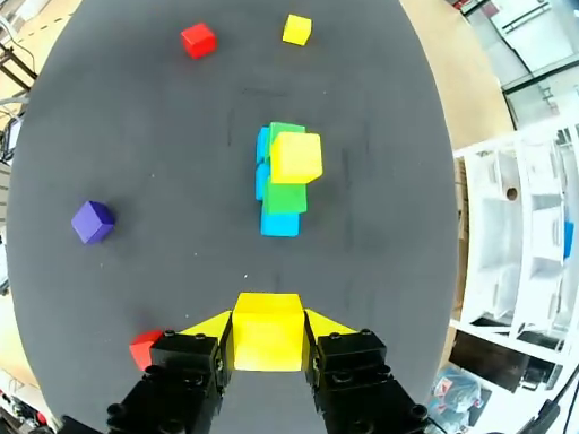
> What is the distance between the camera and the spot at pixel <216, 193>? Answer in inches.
Approximately 8.9 inches.
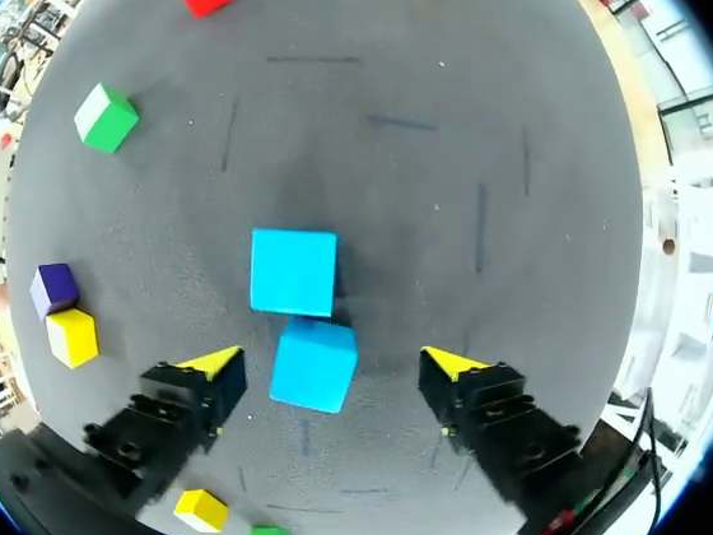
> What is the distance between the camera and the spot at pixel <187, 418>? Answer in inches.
Approximately 2.1 inches.
